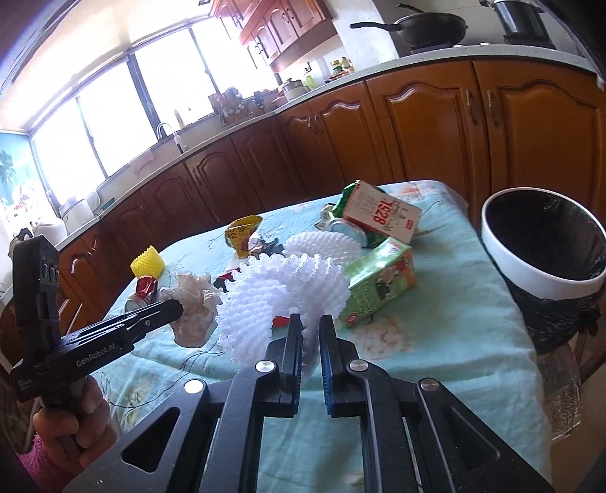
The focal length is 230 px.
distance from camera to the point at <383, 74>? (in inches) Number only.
24.0
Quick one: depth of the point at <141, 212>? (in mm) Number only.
1222
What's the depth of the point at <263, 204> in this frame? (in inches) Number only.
64.3
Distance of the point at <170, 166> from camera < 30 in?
Nope
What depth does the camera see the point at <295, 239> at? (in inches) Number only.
10.1
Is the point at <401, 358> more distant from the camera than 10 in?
Nope
